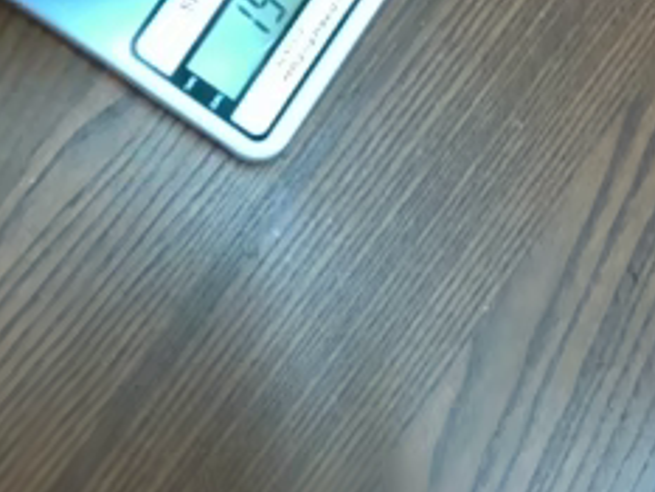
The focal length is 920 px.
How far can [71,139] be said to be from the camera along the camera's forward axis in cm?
31.9

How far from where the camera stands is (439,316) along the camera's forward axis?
1.090 ft

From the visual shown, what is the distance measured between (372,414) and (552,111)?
0.427ft

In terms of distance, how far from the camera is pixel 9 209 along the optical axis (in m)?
0.32

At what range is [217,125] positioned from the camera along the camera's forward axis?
0.31 meters

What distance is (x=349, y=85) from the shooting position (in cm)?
33.3

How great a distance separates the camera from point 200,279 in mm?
322

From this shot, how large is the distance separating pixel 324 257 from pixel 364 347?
0.115ft

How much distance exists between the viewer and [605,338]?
340 millimetres

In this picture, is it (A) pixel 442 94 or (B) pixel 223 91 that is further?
(A) pixel 442 94

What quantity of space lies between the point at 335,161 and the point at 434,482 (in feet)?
0.39

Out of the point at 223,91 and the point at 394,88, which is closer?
the point at 223,91

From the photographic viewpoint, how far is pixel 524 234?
0.34 meters

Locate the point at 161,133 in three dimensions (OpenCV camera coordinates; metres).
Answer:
(-0.059, -0.040, 0.323)

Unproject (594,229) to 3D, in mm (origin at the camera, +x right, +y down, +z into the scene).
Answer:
(98, -6, 342)

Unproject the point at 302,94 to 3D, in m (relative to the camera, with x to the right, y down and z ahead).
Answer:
(-0.009, -0.052, 0.315)

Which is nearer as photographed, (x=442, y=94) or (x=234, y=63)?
(x=234, y=63)

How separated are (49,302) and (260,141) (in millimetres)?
92

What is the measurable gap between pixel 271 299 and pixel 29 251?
8.6cm

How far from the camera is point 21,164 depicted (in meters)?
0.32

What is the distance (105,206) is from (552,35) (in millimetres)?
176
